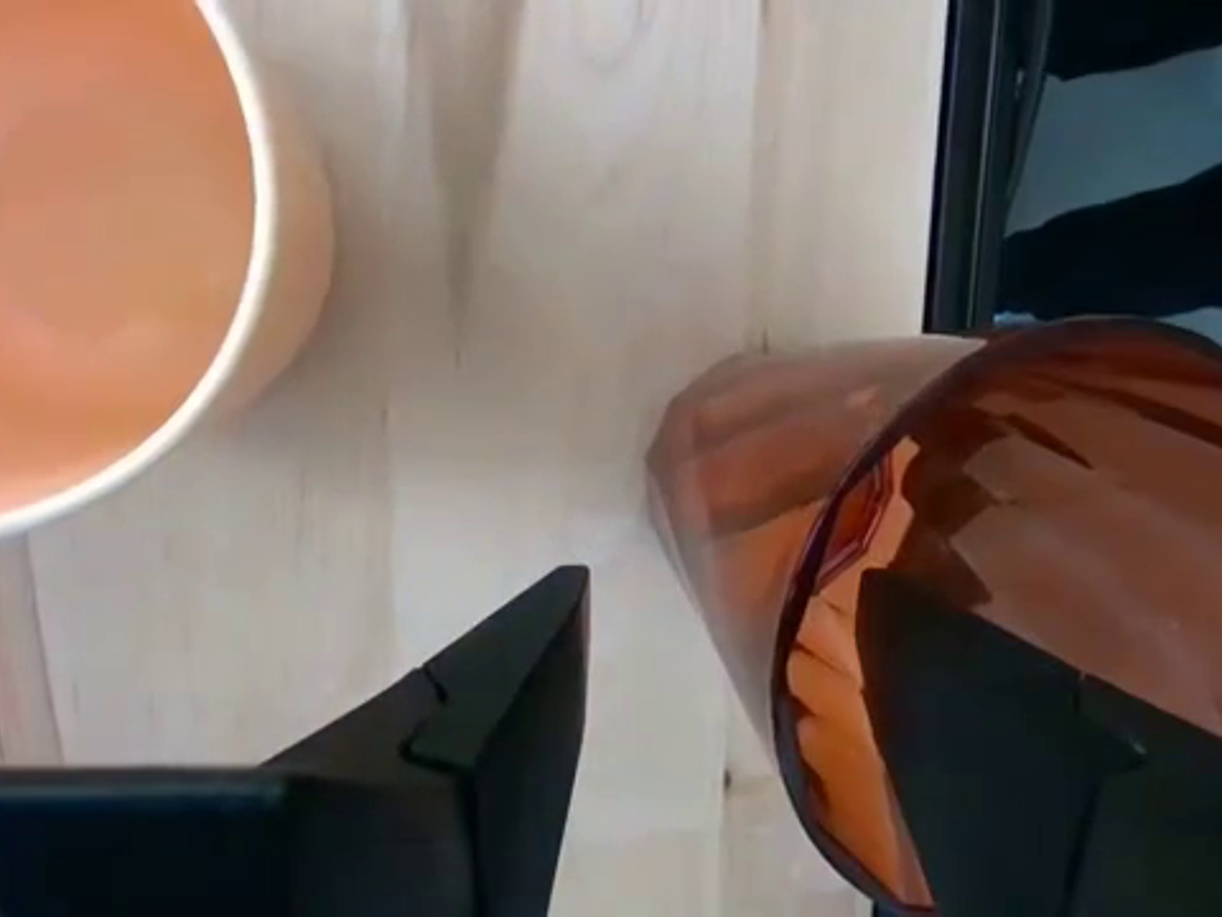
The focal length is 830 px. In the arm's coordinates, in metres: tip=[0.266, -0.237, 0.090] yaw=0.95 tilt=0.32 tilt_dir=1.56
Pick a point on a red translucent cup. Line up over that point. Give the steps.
Red translucent cup: at (1039, 510)
Going straight down, the gripper lands at: (593, 472)
Offset right in the picture ≈ 0.073 m
Offset up in the picture ≈ 0.002 m
Picture right, in the arm's axes = (cos(yaw), sin(yaw)) = (cos(0.95), sin(0.95)) = (0.582, 0.813)
Picture up, in the arm's axes = (-sin(yaw), cos(yaw)) = (-0.813, 0.582)
Move = offset right · picture right + offset up · picture up = 0.073 · (0.582, 0.813) + 0.002 · (-0.813, 0.582) = (0.041, 0.061) m
New position = tip + move = (0.266, -0.237) + (0.041, 0.061) = (0.307, -0.176) m
Length of the move = √(0.041² + 0.061²) = 0.073 m
Lined up already (within 0.02 m)? 0.073 ≥ 0.02, so no
